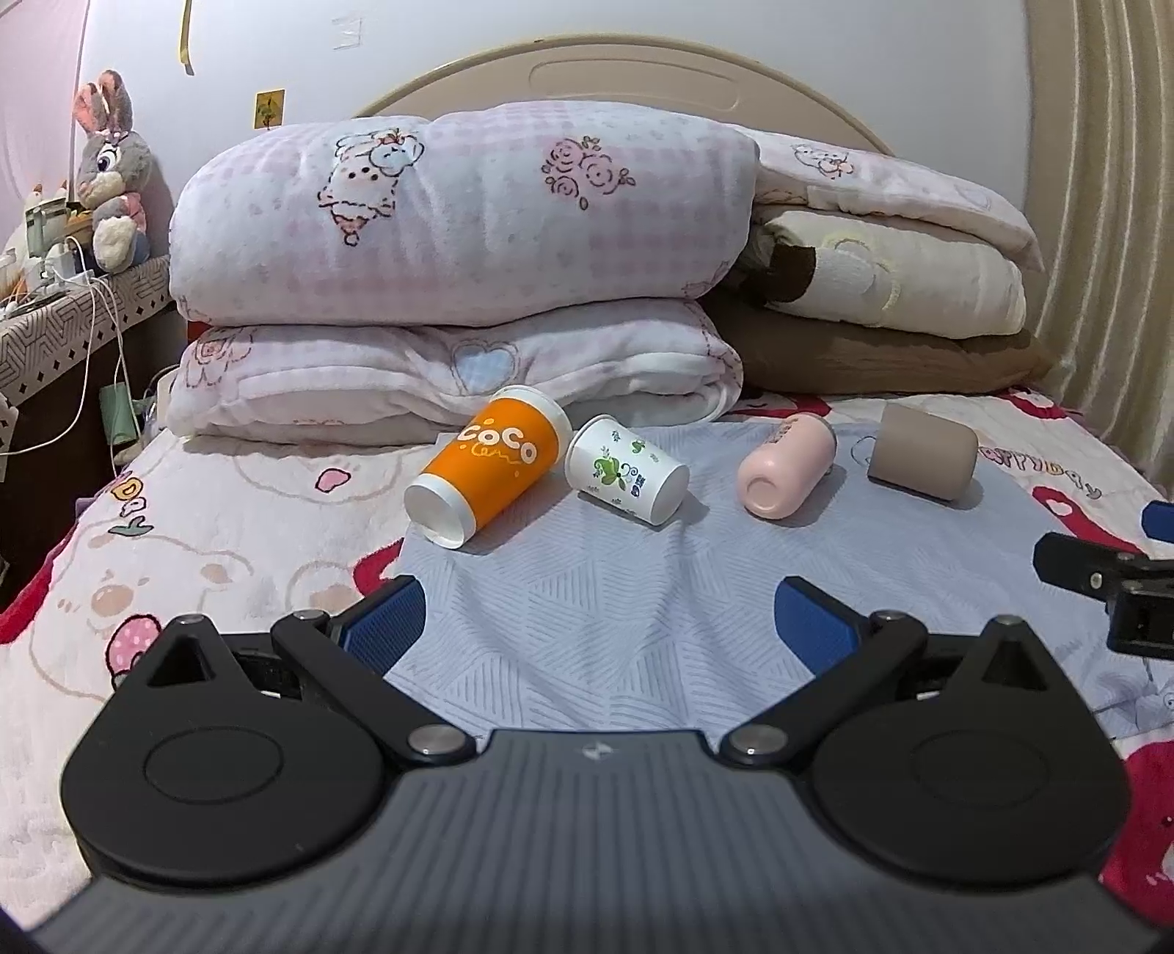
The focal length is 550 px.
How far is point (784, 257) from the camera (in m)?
0.618
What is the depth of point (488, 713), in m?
0.265
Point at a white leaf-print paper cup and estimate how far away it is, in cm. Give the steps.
Position in the image: (613, 465)
Endpoints: (572, 439), (677, 507)
Apparent size = sqrt((677 - 572)^2 + (507 - 439)^2) = 125 px
Real size ≈ 9.6 cm
Distance from the camera = focal length * real size / apparent size = 550 * 9.6 / 125 = 42.2 cm
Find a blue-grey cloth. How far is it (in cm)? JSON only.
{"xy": [577, 614], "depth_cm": 34.1}
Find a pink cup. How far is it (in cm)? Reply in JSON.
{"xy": [784, 468], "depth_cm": 40.8}
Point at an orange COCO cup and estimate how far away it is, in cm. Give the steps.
Position in the image: (519, 435)
Endpoints: (422, 532), (554, 400)
Apparent size = sqrt((554 - 422)^2 + (532 - 400)^2) = 187 px
Real size ≈ 15.0 cm
Distance from the camera = focal length * real size / apparent size = 550 * 15.0 / 187 = 44.1 cm
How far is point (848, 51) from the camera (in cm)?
83.8
